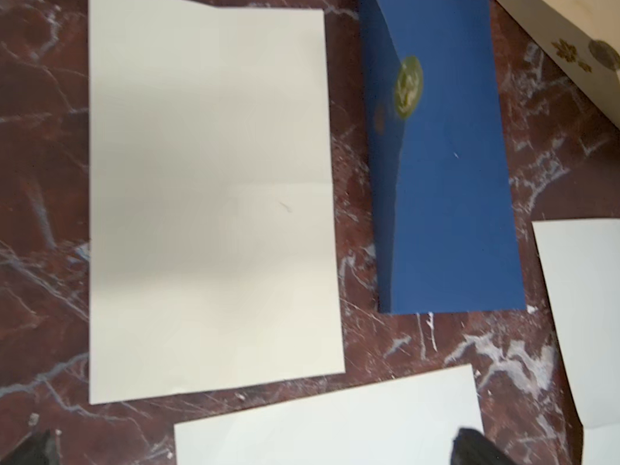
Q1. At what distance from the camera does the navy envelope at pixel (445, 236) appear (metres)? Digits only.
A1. 0.262

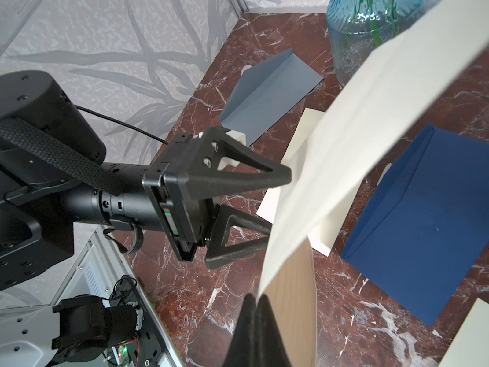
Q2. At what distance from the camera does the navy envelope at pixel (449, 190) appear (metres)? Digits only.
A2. 0.268

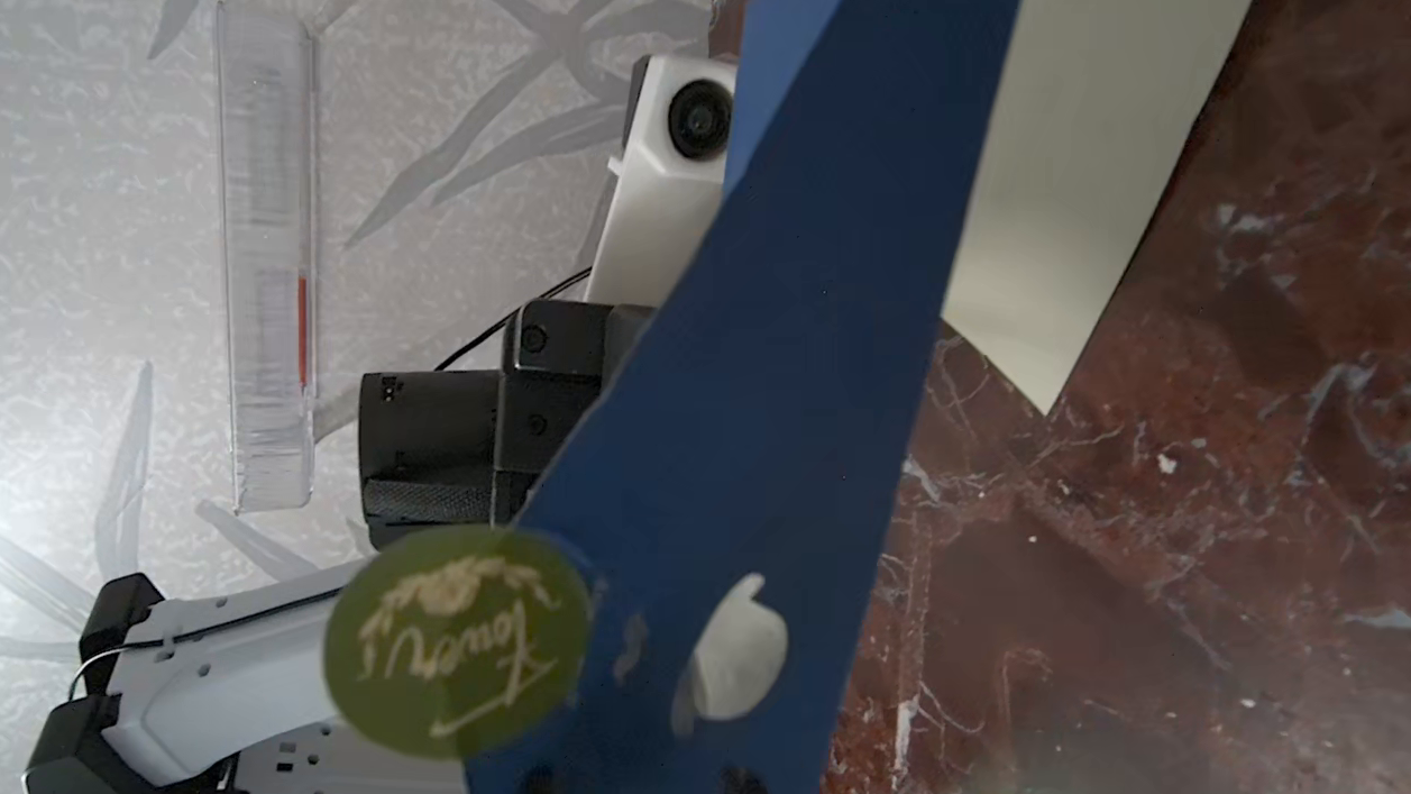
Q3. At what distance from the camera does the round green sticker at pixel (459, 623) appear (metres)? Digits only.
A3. 0.082

